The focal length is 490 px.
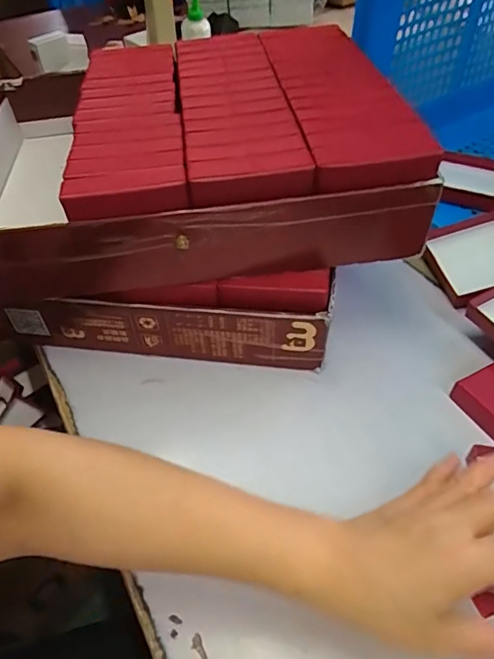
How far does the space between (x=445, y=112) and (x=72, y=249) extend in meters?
0.568

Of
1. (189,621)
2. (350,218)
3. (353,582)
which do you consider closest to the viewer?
(353,582)

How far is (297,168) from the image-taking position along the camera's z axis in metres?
0.344

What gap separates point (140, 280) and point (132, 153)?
0.101m

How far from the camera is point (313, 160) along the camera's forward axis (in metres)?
0.347

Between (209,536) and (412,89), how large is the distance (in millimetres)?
593

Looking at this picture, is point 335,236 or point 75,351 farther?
point 75,351

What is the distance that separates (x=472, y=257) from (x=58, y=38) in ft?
2.933

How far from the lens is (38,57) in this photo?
39.03 inches

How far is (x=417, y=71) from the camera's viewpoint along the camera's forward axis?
2.002 feet

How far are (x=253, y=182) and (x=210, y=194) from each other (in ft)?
0.103

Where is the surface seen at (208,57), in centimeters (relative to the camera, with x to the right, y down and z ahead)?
(-3.9, -27.4, 47.7)

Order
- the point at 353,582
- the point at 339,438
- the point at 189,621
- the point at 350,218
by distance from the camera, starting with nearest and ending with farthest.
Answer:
the point at 353,582, the point at 189,621, the point at 350,218, the point at 339,438

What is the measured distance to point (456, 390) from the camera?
0.429 metres

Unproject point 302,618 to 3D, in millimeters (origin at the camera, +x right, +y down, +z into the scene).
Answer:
(34, 186, 331)

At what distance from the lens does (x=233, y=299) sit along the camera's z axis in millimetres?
412

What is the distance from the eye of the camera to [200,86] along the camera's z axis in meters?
0.442

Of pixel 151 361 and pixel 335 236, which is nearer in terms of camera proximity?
pixel 335 236

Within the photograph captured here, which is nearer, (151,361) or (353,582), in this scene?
(353,582)

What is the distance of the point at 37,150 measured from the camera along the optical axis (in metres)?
0.599

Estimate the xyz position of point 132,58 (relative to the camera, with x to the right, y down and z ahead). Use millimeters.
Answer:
(-119, -281, 484)

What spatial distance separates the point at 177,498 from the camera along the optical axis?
0.275 m

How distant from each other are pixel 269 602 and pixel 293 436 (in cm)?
15.1
